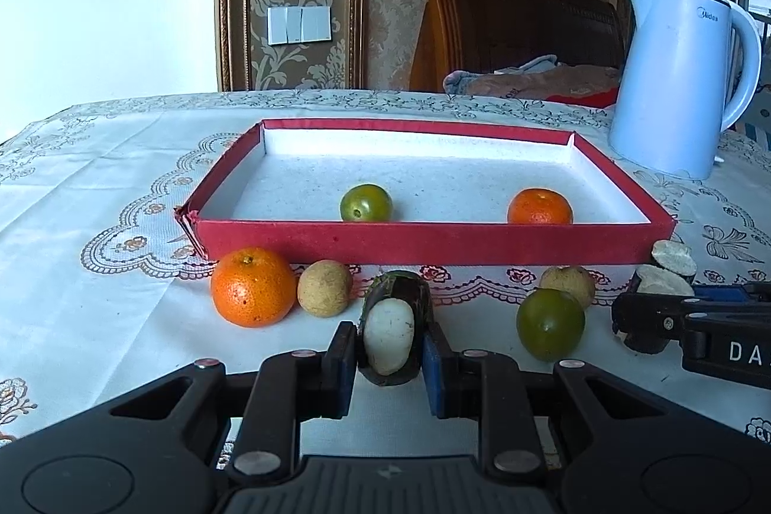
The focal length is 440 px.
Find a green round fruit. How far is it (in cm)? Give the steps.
Position in the image: (365, 202)
Edge pixels: (340, 202), (392, 202)
Span in the image = 392 - 340 = 52 px
Real span ≈ 3.3 cm
Depth = focal length × real span / span in the image = 440 × 3.3 / 52 = 27.9 cm
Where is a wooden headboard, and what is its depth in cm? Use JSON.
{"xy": [489, 18], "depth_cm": 136.0}
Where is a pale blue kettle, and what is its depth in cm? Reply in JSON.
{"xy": [670, 114], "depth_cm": 42.7}
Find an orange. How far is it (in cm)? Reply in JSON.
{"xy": [253, 287], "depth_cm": 19.9}
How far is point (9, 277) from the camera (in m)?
0.22
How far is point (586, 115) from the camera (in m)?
0.65
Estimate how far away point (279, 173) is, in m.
0.38
